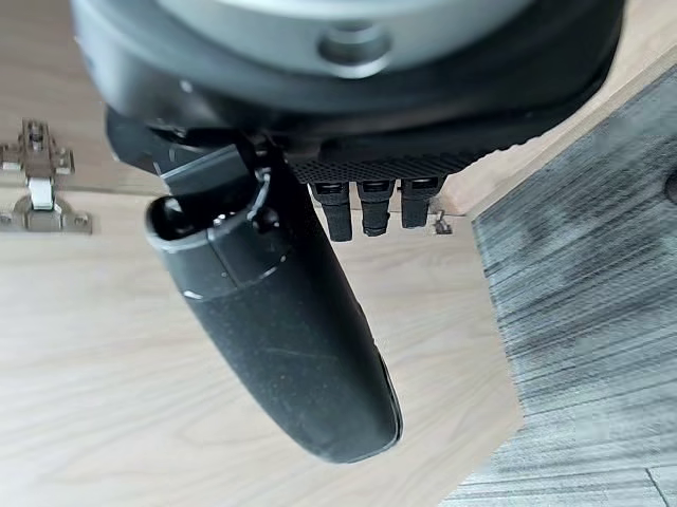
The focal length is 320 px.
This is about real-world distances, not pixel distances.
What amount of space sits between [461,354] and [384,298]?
0.199 metres

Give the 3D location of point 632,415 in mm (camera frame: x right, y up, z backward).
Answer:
(482, -251, -522)

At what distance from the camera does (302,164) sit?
0.069 metres

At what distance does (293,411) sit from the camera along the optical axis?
0.234 ft

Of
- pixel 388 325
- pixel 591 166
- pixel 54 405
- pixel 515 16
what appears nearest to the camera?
pixel 515 16

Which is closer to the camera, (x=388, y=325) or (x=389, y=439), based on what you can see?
(x=389, y=439)

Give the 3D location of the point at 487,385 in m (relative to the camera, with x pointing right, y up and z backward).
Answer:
(0.269, -0.221, -0.582)

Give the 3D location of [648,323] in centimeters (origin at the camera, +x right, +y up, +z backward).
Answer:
(48.9, -9.5, -50.3)

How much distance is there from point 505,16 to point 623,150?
0.664 metres

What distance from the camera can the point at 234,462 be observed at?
0.297 meters

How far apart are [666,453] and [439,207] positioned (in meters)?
0.532

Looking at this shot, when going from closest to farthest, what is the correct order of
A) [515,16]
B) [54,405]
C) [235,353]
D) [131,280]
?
[515,16] < [235,353] < [54,405] < [131,280]

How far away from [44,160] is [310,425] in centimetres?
32.5

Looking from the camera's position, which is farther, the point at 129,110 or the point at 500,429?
the point at 500,429

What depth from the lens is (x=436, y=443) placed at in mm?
464

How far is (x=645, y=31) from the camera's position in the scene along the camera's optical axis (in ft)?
1.388

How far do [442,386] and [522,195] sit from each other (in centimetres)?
40.5

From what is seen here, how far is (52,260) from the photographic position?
249 mm

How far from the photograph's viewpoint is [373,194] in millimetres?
120

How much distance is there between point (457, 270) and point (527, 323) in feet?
0.612

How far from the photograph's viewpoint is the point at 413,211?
16.0 cm

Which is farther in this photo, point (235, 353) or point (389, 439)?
point (389, 439)

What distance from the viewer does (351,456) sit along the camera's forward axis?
0.272 feet
